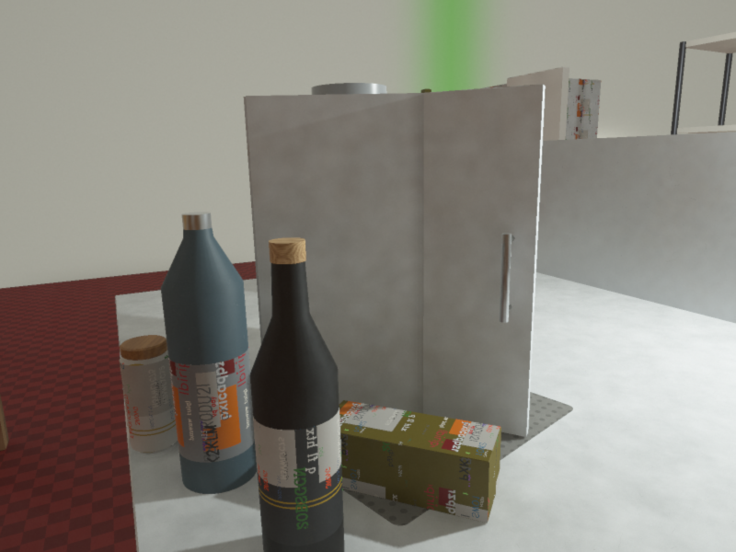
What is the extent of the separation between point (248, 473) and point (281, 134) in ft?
1.35

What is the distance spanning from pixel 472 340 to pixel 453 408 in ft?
0.34

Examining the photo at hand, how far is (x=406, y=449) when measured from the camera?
0.56 metres

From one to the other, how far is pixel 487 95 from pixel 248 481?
0.53 meters

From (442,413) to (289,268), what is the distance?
406 millimetres

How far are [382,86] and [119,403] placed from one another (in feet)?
6.59

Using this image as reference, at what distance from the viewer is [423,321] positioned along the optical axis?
72.4 cm

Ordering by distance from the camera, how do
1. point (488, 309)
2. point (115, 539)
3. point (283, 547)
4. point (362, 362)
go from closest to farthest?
point (283, 547) < point (488, 309) < point (362, 362) < point (115, 539)

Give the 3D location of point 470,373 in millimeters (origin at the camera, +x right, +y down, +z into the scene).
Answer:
(137, 131, 711)

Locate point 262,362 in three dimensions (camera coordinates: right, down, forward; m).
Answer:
(-0.087, 0.072, 0.440)

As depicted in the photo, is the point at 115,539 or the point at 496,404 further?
the point at 115,539

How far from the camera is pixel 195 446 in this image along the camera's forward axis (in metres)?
0.59

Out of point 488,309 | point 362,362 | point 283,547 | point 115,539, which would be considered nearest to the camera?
point 283,547

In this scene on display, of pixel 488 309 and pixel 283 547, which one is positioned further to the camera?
pixel 488 309

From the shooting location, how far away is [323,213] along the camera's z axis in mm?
691

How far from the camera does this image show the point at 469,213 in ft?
2.18

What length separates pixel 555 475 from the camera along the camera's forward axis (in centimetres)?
61.9

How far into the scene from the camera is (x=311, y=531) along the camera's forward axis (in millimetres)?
459

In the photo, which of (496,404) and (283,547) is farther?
(496,404)

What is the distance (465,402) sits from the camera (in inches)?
28.47

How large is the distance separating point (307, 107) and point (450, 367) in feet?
1.27

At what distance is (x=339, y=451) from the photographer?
472mm

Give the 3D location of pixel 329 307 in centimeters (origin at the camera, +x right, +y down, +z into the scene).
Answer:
(-5.2, 4.3, 72.0)
